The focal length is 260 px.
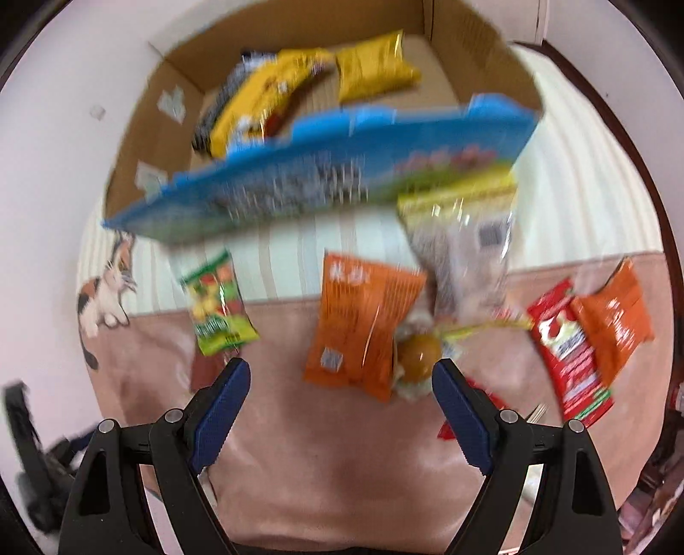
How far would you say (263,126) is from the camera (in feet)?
0.753

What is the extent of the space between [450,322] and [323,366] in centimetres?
12.4

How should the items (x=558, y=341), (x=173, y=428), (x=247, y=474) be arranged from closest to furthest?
(x=173, y=428), (x=558, y=341), (x=247, y=474)

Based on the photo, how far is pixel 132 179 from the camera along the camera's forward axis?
20.8 centimetres

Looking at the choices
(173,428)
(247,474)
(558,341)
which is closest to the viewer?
(173,428)

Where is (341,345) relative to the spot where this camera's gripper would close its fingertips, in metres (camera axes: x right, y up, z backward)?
(-0.001, -0.015, -0.107)

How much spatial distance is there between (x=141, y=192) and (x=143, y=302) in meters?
0.170

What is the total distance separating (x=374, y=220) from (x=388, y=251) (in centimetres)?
3.3

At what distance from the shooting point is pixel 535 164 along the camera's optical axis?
7.55 inches

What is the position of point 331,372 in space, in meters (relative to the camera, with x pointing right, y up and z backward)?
(-0.009, -0.079, -0.240)

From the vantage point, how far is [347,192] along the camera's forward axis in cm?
21.3

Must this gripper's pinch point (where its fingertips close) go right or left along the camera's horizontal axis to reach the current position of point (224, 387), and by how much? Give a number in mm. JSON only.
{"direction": "left", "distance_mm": 45}

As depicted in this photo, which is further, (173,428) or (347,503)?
(347,503)

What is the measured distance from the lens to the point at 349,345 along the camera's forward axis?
0.771ft

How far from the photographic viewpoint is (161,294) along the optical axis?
29.9cm

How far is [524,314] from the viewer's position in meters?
0.194

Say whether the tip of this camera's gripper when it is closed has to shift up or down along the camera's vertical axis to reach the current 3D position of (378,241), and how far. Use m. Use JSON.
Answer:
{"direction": "up", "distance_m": 0.080}

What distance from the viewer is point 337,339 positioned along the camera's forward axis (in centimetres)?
23.8

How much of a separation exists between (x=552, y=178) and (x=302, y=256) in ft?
0.905

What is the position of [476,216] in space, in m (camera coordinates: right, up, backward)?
(0.113, 0.061, -0.193)

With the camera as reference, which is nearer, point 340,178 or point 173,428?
point 173,428

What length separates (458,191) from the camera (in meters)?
0.194

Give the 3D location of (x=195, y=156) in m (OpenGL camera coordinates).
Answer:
(-0.208, 0.189, -0.296)

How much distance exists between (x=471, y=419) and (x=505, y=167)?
19.5 centimetres

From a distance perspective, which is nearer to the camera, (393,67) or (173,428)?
(173,428)

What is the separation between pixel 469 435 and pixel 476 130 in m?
0.160

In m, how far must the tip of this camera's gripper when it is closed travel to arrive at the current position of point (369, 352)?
0.105
